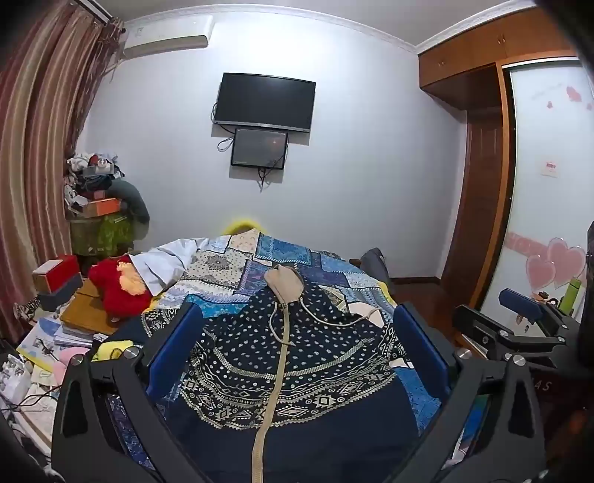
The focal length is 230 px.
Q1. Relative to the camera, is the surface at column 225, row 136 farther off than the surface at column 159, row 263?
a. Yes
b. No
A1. a

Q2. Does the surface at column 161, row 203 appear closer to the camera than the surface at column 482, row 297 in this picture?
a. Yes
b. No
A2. b

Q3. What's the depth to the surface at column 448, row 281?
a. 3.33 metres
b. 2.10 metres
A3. b

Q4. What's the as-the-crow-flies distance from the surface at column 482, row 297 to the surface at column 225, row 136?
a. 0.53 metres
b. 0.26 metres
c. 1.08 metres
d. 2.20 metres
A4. d

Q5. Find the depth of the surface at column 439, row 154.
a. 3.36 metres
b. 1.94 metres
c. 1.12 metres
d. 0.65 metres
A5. b

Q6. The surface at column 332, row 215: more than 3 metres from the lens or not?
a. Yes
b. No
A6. b

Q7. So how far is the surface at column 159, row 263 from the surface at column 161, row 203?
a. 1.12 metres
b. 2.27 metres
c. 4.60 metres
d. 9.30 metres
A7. a

